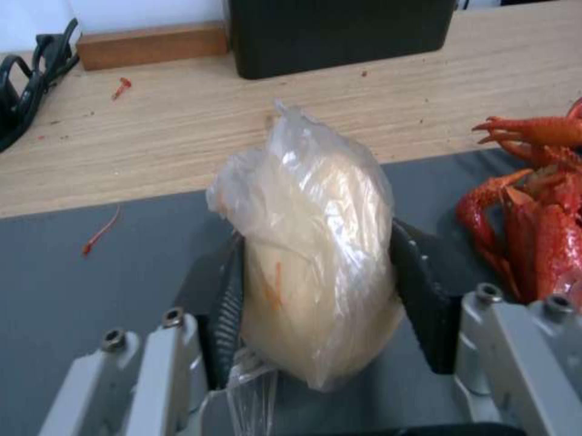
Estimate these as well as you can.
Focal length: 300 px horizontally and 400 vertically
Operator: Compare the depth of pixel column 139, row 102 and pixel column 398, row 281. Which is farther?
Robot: Pixel column 139, row 102.
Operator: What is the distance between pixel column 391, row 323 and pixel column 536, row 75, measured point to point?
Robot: 0.324 m.
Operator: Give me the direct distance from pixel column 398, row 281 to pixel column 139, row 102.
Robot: 0.275 m.
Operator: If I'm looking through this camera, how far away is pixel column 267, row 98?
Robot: 0.280 m.
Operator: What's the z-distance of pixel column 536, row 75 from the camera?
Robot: 0.302 m.
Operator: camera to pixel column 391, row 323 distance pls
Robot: 0.107 m.
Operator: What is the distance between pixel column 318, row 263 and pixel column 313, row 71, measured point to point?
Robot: 0.252 m.
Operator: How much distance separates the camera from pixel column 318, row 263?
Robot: 0.098 m.
